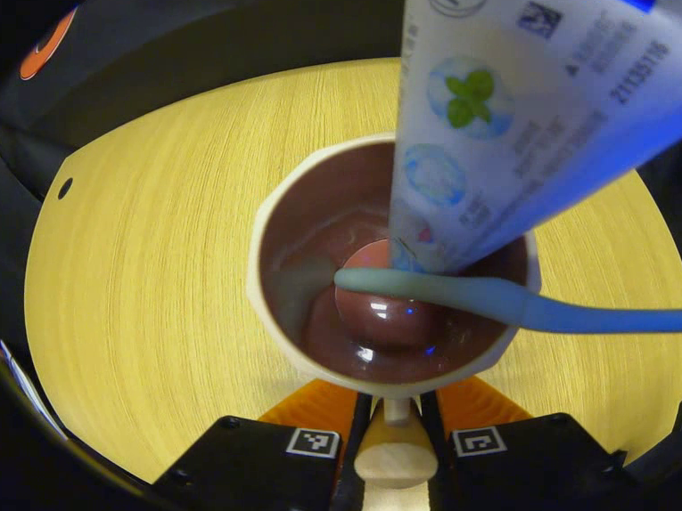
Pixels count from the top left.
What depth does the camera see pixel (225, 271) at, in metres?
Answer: It's roughly 0.306 metres from the lens.
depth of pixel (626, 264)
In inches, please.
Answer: 9.1 inches or so.
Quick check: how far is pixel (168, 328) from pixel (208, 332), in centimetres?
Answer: I get 6.6 centimetres.
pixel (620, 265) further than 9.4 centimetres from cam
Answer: yes
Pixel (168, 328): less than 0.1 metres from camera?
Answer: no
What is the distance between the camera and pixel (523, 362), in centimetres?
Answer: Estimated at 20.9 centimetres.
